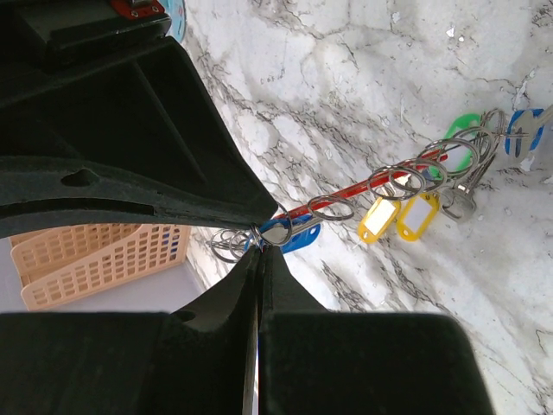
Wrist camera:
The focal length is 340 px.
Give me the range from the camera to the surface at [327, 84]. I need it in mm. 303 millimetres
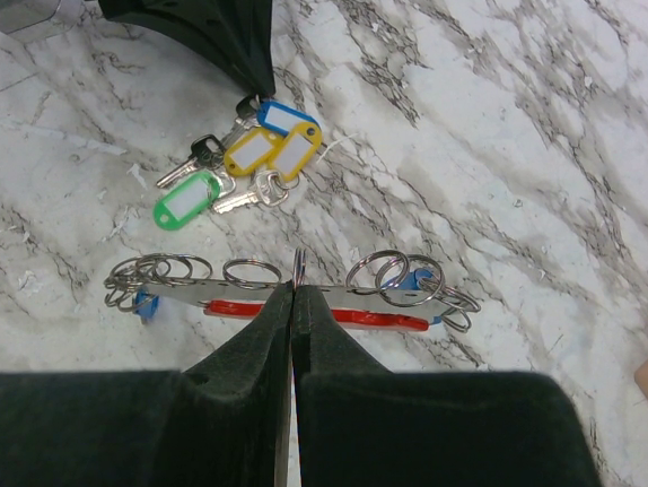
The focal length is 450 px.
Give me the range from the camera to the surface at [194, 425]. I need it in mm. 36 millimetres
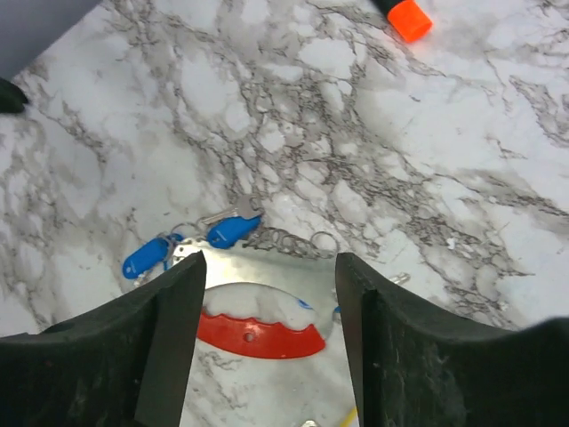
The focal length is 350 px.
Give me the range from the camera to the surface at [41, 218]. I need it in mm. 345 millimetres
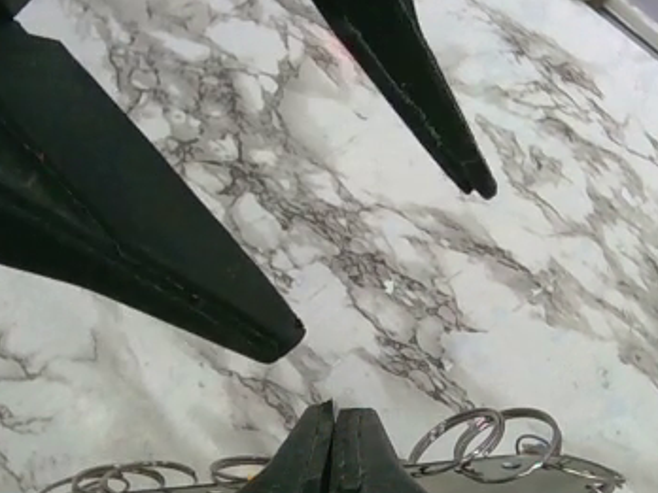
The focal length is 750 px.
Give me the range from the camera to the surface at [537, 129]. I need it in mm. 500 millimetres
